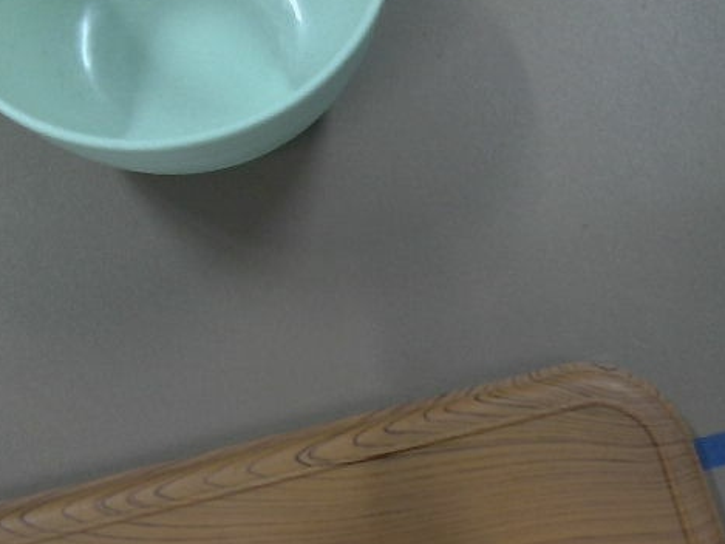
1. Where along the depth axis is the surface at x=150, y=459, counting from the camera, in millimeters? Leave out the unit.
221
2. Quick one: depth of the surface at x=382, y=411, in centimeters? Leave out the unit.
22.0
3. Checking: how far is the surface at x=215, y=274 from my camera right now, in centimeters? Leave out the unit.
24.0
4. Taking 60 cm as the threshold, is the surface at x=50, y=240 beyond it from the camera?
No.
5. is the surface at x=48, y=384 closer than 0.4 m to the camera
Yes.
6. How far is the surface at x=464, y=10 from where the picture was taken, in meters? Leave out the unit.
0.272
